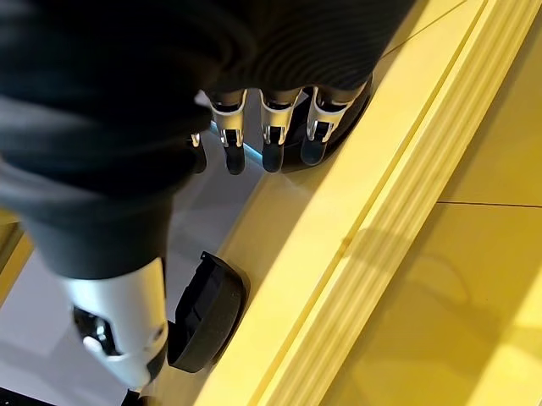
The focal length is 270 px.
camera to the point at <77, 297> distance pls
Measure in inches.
approximately 2.6 in
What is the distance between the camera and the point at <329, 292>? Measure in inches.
approximately 8.2 in
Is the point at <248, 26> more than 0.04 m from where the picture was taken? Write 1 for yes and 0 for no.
1
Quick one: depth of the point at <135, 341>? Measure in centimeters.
approximately 7.6 cm
